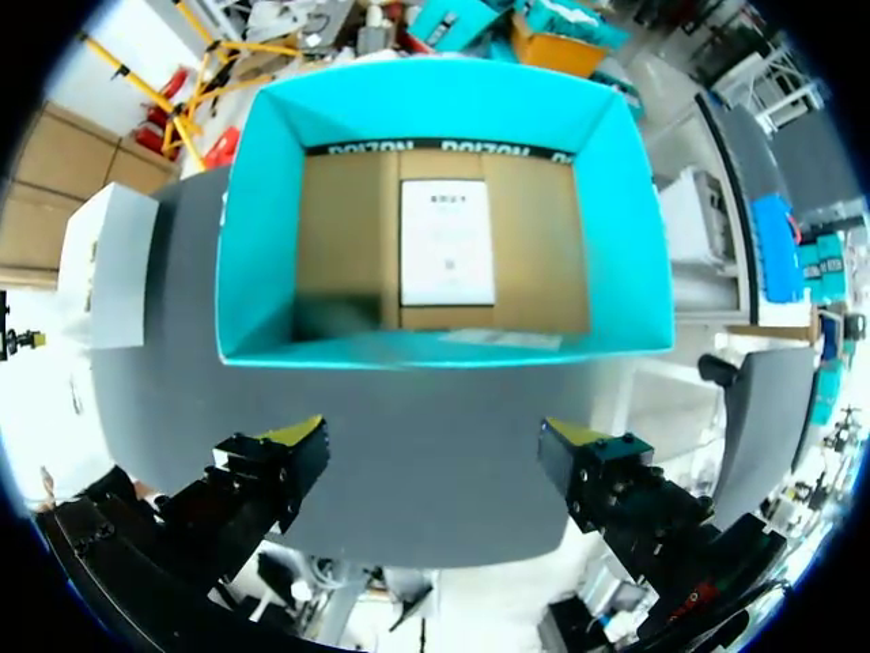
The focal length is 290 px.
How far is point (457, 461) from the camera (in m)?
0.352
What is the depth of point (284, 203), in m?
0.300
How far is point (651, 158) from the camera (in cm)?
34.8
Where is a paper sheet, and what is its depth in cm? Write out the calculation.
Position in the image: (447, 244)
Endpoints: (400, 243), (491, 243)
Size in the image = 491 - 400 = 91 px
Actual size ~ 11.3 cm
Depth = focal length * actual size / size in the image = 290 * 11.3 / 91 = 36.0 cm
